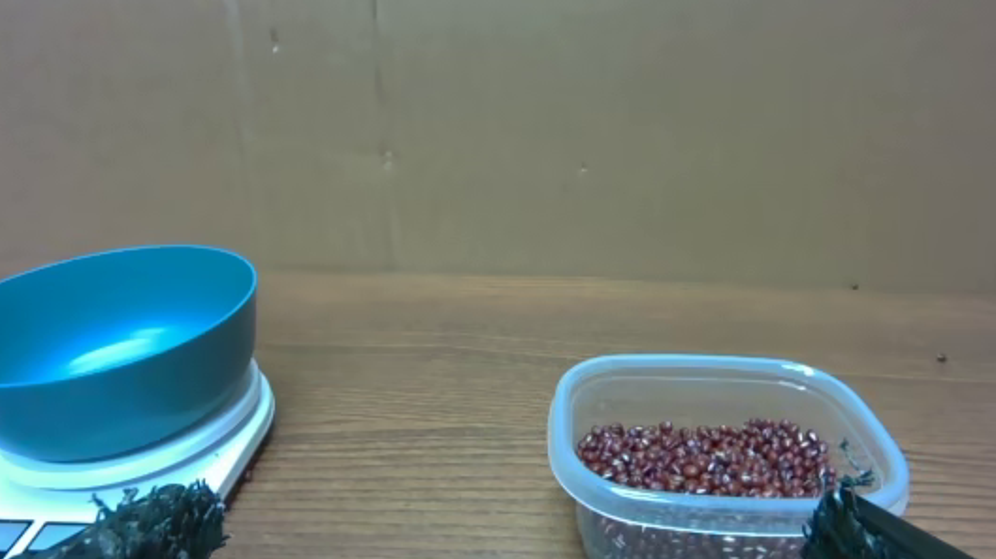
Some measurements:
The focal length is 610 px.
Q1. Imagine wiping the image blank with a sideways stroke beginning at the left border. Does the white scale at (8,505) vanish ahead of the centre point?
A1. yes

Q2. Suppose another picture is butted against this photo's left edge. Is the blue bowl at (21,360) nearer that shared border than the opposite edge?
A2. yes

